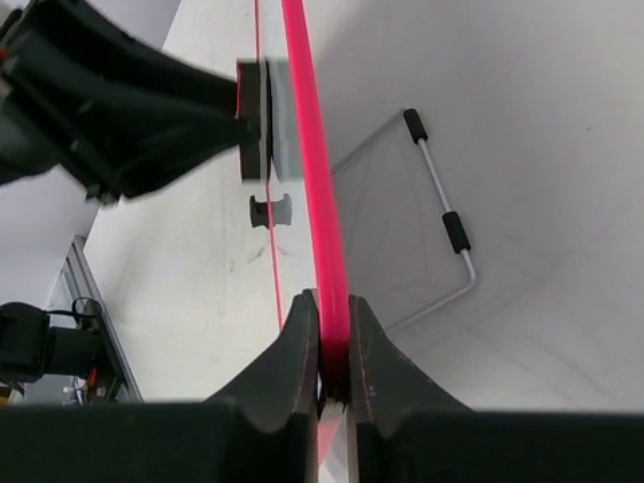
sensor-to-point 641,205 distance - 24 centimeters.
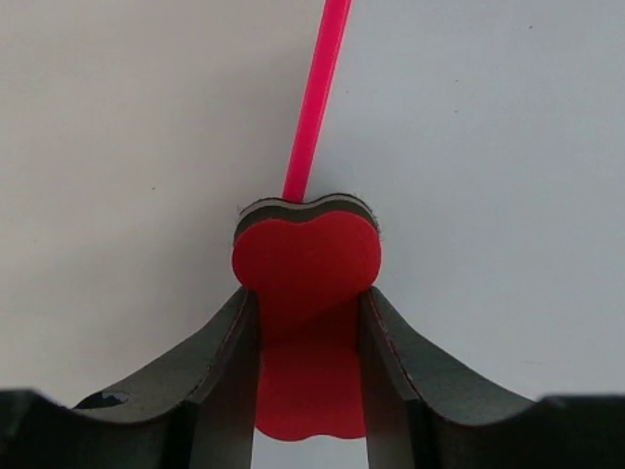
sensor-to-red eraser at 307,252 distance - 14 centimeters.
